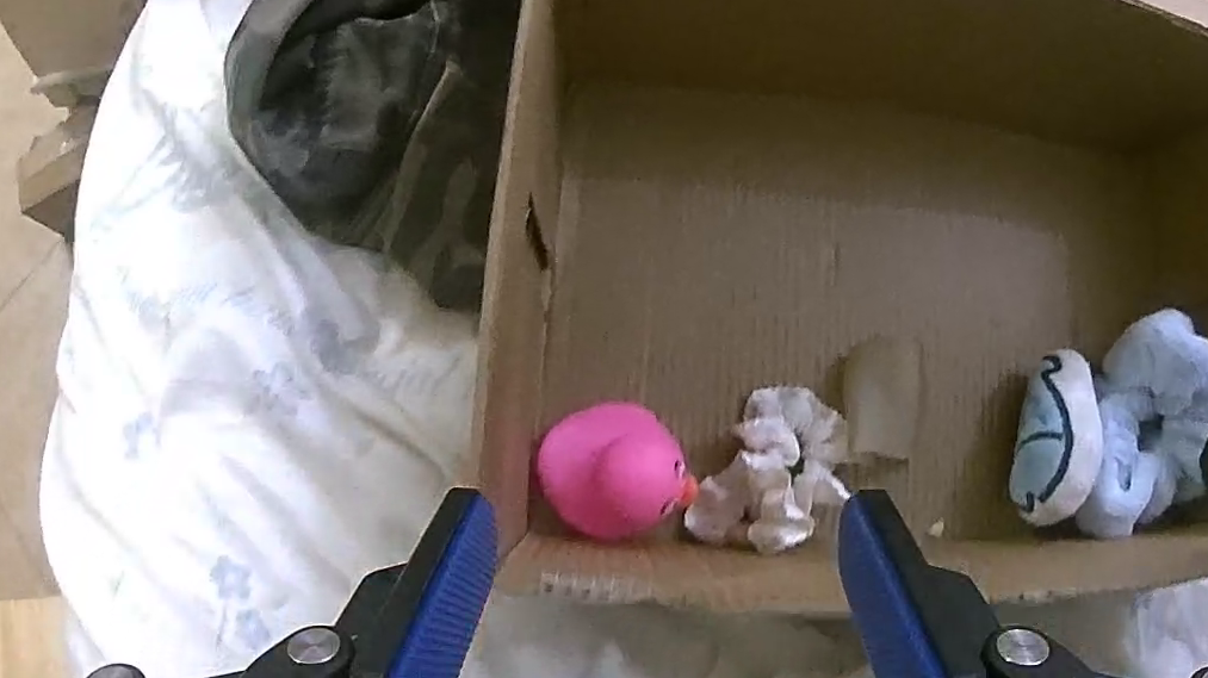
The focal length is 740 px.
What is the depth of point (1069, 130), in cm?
28.6
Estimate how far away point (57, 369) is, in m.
0.244
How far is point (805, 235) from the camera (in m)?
0.278
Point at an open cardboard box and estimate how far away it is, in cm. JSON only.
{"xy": [915, 119], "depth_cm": 29.3}
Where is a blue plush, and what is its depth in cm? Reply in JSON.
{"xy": [1117, 423], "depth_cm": 23.8}
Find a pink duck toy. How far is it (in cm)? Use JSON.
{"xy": [611, 471], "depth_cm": 21.4}
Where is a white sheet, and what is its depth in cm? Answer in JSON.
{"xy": [223, 358], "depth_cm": 24.2}
